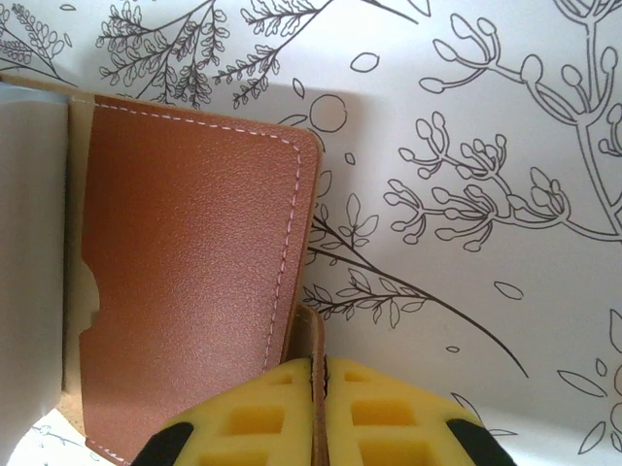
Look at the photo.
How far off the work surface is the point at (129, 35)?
It's 0.0 centimetres up.

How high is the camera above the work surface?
It's 9.2 centimetres up.

